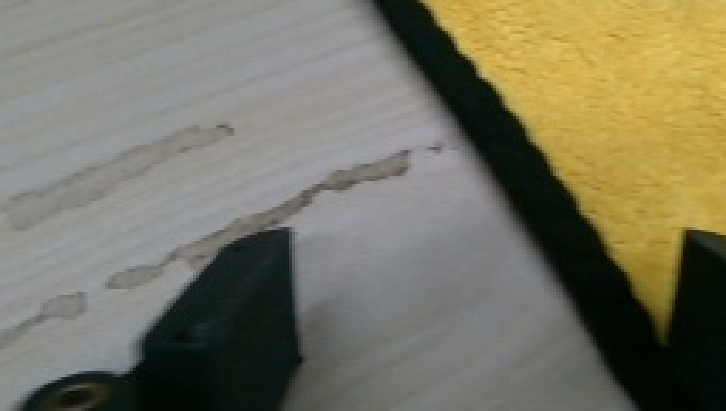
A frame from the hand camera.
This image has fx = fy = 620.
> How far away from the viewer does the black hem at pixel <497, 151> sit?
4.9 inches
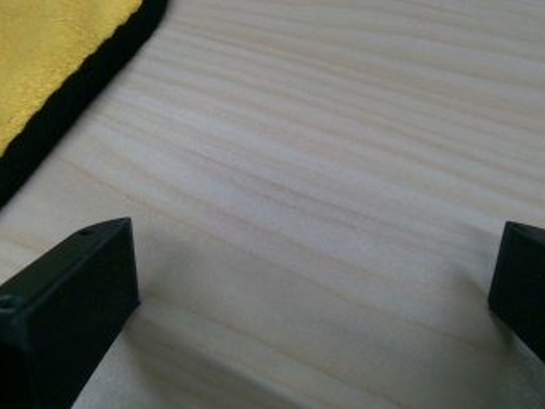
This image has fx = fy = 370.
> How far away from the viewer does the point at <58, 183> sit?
4.5 inches
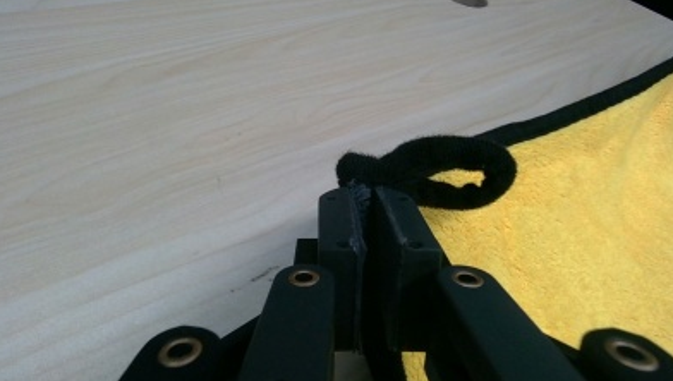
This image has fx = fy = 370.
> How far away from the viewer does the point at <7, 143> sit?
6.7 inches
